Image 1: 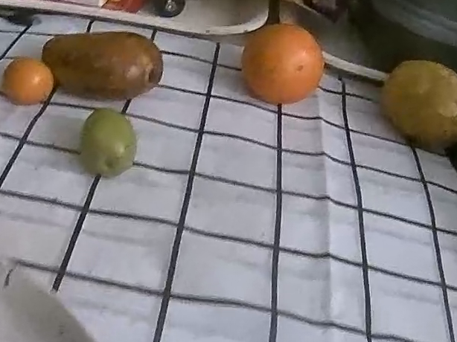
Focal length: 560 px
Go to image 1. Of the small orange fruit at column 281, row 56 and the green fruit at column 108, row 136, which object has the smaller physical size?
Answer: The green fruit.
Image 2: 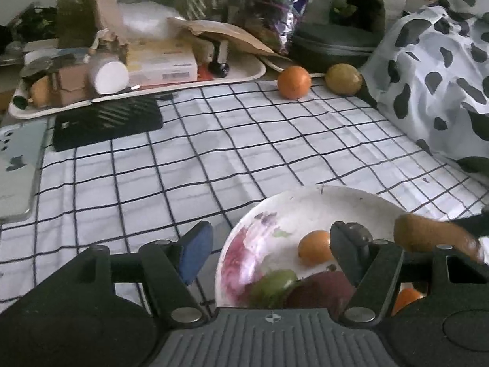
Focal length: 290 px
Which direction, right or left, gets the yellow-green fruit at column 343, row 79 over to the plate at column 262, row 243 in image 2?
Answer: Left.
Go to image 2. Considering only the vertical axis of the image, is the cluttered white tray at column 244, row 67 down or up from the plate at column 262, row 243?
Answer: Up.
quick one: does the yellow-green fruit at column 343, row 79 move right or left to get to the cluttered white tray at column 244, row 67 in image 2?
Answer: Left.
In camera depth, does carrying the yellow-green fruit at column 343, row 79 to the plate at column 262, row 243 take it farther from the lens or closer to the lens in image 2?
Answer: Closer.
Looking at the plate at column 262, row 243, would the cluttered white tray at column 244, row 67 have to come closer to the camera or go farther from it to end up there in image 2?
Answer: Closer.
